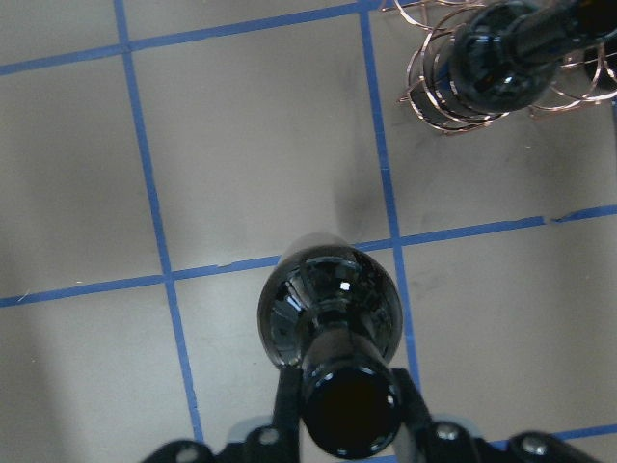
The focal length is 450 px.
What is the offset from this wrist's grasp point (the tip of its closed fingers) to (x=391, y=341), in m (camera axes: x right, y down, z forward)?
(0.027, -0.005, 0.058)

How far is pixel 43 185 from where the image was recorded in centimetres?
46.6

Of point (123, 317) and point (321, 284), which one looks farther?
point (123, 317)

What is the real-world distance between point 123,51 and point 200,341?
31.1 centimetres

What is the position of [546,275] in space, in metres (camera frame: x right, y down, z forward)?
(0.243, 0.049, 0.466)

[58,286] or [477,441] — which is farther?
[58,286]

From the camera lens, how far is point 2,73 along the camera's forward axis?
0.454 meters

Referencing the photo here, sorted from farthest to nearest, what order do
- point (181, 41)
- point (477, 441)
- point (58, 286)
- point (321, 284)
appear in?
point (58, 286), point (181, 41), point (321, 284), point (477, 441)

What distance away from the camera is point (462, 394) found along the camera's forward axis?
0.481m

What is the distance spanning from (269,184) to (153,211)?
125 mm

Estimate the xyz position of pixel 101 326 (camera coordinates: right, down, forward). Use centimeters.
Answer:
(-23.0, 10.6, 48.1)

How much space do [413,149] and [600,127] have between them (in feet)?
0.622

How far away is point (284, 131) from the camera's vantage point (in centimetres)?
45.5

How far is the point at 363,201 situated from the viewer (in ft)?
1.513

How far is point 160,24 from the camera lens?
0.446m

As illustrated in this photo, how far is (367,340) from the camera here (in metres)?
0.160

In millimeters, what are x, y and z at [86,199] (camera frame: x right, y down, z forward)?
(-239, -31, 467)

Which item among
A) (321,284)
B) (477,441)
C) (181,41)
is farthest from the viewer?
(181,41)

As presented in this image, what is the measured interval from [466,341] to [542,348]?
8.2cm

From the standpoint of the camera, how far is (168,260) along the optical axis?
1.548ft

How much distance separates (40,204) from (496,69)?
0.450 m

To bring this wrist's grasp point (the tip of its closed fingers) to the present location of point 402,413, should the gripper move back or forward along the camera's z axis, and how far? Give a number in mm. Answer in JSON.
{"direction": "back", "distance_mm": 30}

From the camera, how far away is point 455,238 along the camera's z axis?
0.463 m

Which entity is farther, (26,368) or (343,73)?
(26,368)

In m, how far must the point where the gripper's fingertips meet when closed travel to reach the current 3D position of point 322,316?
0.037

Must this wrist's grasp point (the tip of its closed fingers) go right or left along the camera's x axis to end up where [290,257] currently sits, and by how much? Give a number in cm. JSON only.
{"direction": "left", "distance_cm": 2.3}

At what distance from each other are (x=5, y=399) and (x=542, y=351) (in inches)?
23.27
